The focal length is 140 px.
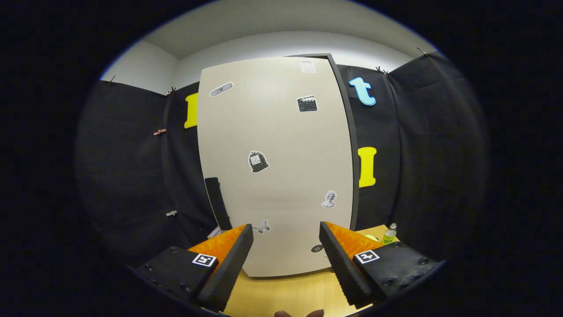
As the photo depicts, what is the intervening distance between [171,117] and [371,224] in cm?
185.6

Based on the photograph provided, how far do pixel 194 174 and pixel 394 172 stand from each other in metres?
1.423

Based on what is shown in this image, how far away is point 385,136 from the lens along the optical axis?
0.828 m

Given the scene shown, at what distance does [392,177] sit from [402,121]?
489 millimetres

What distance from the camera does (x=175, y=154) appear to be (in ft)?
2.660

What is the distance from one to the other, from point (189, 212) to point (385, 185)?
4.774 feet

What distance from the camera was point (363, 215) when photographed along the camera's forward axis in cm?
91.6

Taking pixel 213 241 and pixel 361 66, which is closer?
pixel 213 241

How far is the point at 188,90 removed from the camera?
79.6cm

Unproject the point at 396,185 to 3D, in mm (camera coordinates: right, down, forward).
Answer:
(866, 184, 854)

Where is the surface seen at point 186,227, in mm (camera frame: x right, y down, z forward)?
(-746, 549, 803)

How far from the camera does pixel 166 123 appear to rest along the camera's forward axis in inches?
31.09

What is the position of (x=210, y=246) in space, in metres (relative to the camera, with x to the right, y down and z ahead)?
(-0.061, 0.078, 0.088)

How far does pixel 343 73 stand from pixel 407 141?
2.428 feet

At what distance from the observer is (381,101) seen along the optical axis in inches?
31.20

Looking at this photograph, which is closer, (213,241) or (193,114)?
(213,241)

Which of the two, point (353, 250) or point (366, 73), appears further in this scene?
point (366, 73)

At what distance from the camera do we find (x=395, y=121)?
2.625 ft

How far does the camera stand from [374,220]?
2.993 ft

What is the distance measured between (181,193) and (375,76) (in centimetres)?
179.5

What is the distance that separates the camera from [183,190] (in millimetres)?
824
